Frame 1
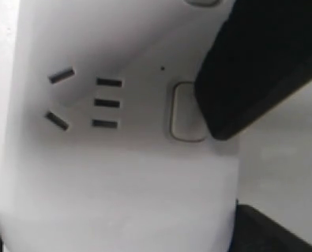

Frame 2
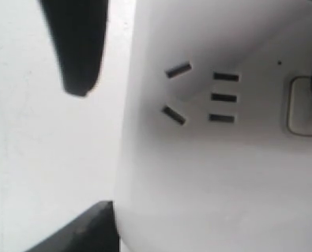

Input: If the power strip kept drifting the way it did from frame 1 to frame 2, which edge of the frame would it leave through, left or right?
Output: Right.
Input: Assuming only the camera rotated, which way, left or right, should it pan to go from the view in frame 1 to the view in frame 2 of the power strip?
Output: Left.
